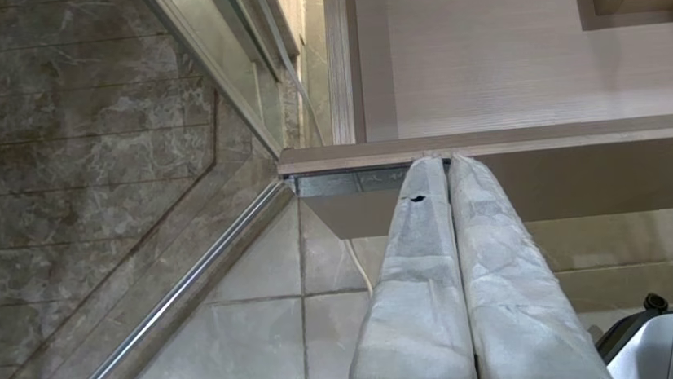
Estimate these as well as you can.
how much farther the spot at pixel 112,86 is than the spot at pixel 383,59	317 millimeters
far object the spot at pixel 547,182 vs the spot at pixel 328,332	the spot at pixel 328,332
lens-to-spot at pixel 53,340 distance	748 millimeters
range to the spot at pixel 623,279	687 millimeters
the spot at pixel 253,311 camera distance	742 millimeters
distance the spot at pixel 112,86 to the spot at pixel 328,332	503 millimeters
